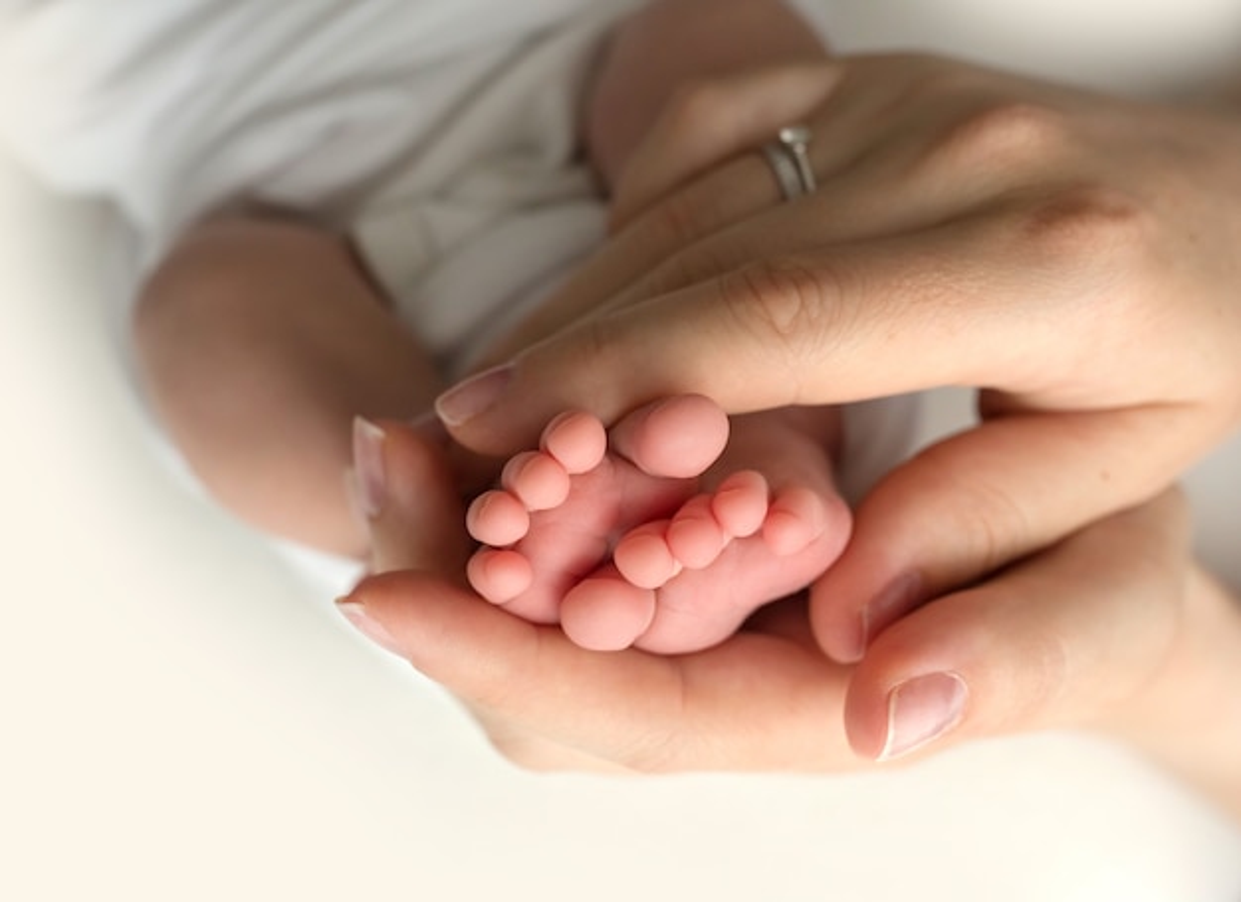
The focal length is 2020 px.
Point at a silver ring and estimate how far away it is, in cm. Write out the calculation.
Pixel: (791, 161)
Opposite edges: (788, 127), (797, 197)
Span in the image = √((797 − 788)² + (197 − 127)²) = 71 px
Physical span ≈ 1.1 cm
Depth = focal length × physical span ÷ span in the image = 2020 × 1.1 ÷ 71 = 31.3 cm
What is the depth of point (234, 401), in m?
0.36
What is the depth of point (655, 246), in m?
0.31
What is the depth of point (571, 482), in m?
0.26
